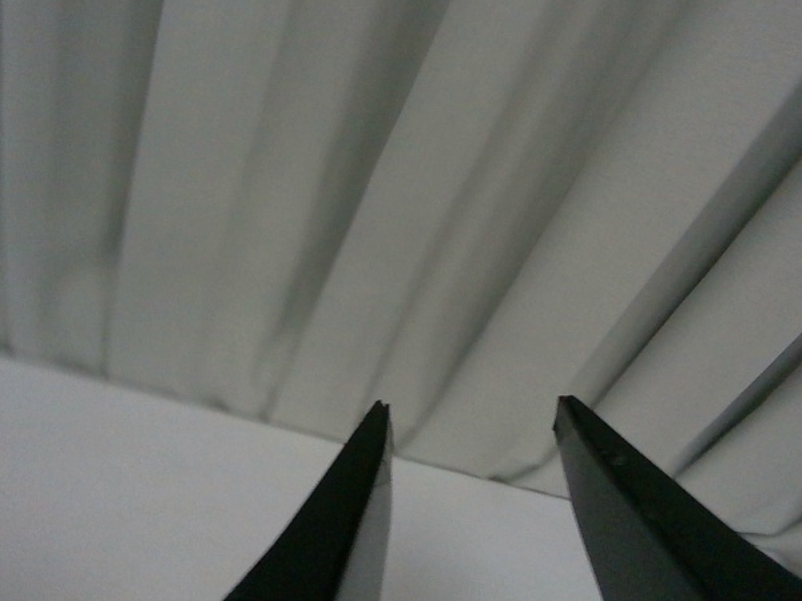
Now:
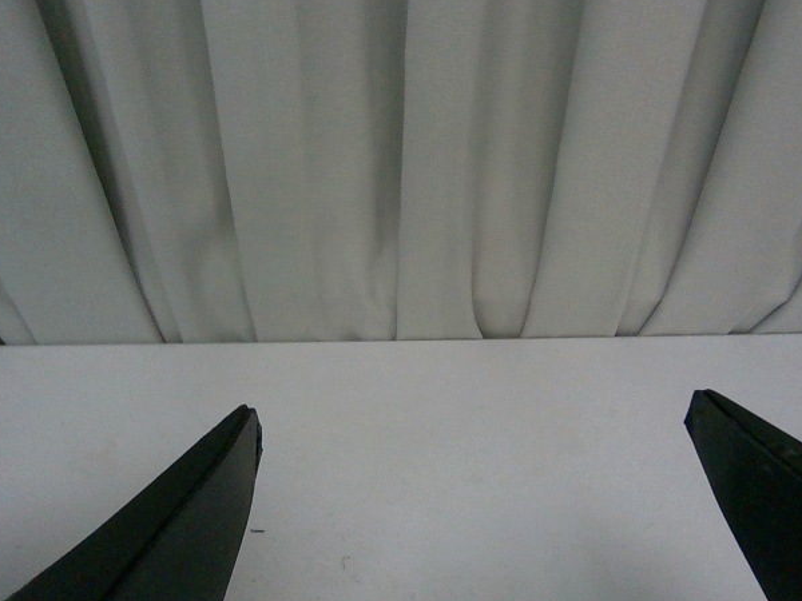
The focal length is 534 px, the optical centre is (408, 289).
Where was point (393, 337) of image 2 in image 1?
[264, 419]
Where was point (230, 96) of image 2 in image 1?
[160, 134]
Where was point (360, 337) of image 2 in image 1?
[227, 407]
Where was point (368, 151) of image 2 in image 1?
[301, 241]
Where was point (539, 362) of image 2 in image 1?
[405, 490]
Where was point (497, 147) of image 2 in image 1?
[439, 285]
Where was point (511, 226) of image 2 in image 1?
[424, 357]
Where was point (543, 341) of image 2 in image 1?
[416, 463]
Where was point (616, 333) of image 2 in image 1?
[492, 476]
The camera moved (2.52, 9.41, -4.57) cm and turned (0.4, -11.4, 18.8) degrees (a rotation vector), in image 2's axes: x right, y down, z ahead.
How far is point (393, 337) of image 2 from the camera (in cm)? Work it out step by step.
Same point in image 1: (264, 419)
Lens distortion: small
Without the rotation = (264, 419) rotated by (-0.4, 11.4, -18.8) degrees = (420, 441)
Disparity in y = 441 - 337 = 104 px
Pixels from centre = 441 - 289 = 152 px
Depth = (focal length × move down - pixels from centre × move ahead) / disparity = (534 × 9.41 - 152 × (-4.57)) / 104 = (5024.94 - (-694.64)) / 104 = 5719.58 / 104 = 55.0 cm
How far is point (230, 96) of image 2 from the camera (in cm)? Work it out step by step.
Same point in image 1: (160, 134)
Lens distortion: small
Without the rotation = (160, 134) rotated by (-0.4, 11.4, -18.8) degrees = (246, 214)
Disparity in y = 214 - 96 = 118 px
Pixels from centre = 214 - 289 = -75 px
Depth = (focal length × move down - pixels from centre × move ahead) / disparity = (534 × 9.41 - (-75) × (-4.57)) / 118 = (5024.94 - 342.75) / 118 = 4682.19 / 118 = 39.7 cm
